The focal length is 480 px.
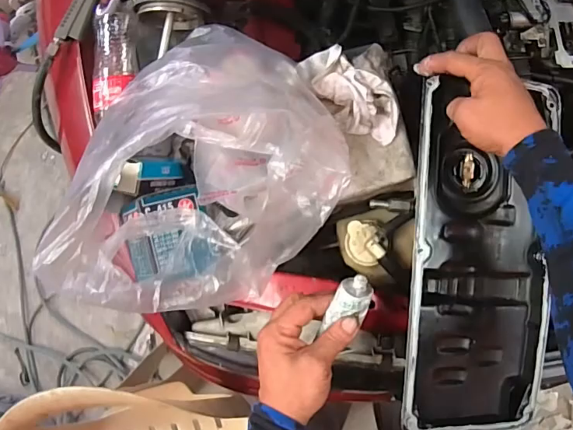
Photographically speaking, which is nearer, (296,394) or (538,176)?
(538,176)

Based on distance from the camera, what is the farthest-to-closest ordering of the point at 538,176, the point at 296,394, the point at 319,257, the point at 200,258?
the point at 319,257 > the point at 200,258 > the point at 296,394 > the point at 538,176

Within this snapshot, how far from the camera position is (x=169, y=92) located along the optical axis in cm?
40.7

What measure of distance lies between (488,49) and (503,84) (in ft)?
0.206

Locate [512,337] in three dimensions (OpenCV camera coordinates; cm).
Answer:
(26.1, 14.2, 50.0)

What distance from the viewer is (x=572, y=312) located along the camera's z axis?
32.7 cm

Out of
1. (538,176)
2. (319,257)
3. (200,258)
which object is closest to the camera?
(538,176)

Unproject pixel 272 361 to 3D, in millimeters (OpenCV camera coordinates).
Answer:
(-14, 128, 409)

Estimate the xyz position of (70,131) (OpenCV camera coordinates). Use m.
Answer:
(-0.268, -0.104, 0.540)

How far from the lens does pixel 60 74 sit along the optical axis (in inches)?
20.29

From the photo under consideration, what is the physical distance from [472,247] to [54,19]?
1.982ft

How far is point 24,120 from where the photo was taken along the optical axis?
55.63 inches

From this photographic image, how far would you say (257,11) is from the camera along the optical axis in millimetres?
702

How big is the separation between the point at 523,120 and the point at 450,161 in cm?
15.9

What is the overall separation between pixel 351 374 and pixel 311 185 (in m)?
0.247

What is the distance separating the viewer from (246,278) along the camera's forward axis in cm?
44.9

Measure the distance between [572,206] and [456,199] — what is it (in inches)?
7.35

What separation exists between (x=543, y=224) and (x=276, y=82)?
0.947 ft

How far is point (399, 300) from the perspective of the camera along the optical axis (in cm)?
53.4

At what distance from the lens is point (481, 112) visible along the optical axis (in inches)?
14.89

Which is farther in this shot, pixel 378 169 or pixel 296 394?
pixel 378 169

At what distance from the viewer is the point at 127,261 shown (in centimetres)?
51.4

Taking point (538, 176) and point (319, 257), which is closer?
point (538, 176)
